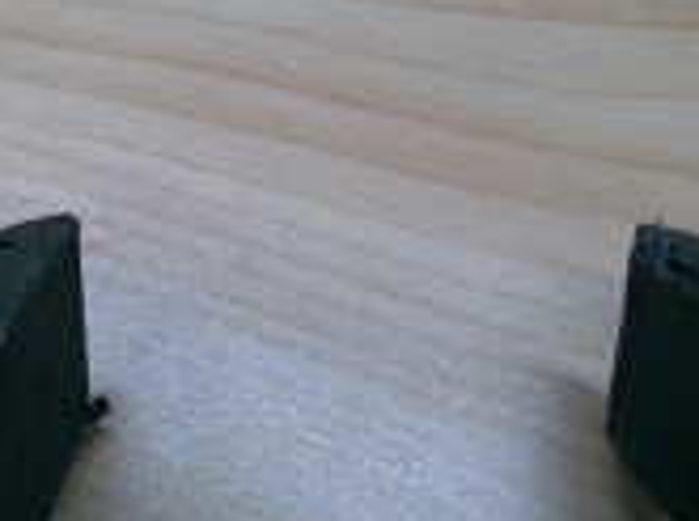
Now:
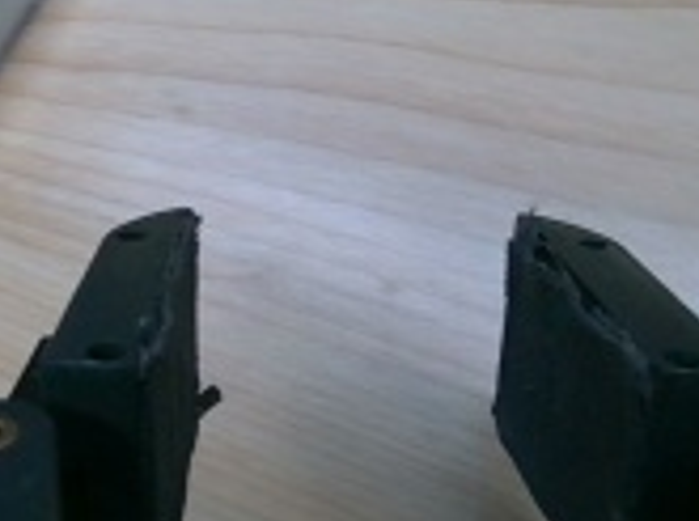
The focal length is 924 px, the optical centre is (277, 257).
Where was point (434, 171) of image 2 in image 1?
[304, 146]
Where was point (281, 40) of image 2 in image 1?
[148, 17]
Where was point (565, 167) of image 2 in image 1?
[439, 150]
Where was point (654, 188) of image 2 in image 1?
[528, 174]
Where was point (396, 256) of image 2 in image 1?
[260, 224]
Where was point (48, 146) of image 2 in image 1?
out of view
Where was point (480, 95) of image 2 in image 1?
[354, 80]
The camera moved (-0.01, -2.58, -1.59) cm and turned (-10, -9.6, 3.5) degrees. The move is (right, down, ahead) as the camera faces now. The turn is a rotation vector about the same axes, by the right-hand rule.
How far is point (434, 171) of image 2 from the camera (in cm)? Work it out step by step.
Same point in image 1: (304, 146)
Lens distortion: small
Without the rotation = (304, 146) rotated by (10, 9.6, -3.5) degrees = (453, -33)
Disparity in y = -33 - 171 = -204 px
Pixels from centre = -33 - 257 = -290 px
Depth = (focal length * move down - pixels from centre * move ahead) / disparity = (924 * (-2.58) - (-290) * (-1.59)) / (-204) = (-2383.92 - 461.1) / (-204) = -2845.02 / (-204) = 13.9 cm
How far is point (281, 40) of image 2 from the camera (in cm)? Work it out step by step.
Same point in image 1: (148, 17)
Lens distortion: small
Without the rotation = (148, 17) rotated by (10, 9.6, -3.5) degrees = (281, -158)
Disparity in y = -158 - 40 = -198 px
Pixels from centre = -158 - 257 = -415 px
Depth = (focal length * move down - pixels from centre * move ahead) / disparity = (924 * (-2.58) - (-415) * (-1.59)) / (-198) = (-2383.92 - 659.85) / (-198) = -3043.77 / (-198) = 15.4 cm
